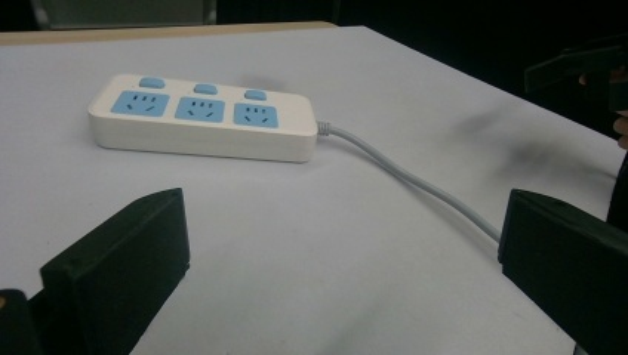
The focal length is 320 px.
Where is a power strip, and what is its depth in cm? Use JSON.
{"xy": [200, 117], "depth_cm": 23.7}
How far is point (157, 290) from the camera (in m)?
0.074
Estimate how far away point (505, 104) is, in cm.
48.9
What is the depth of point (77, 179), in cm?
20.5
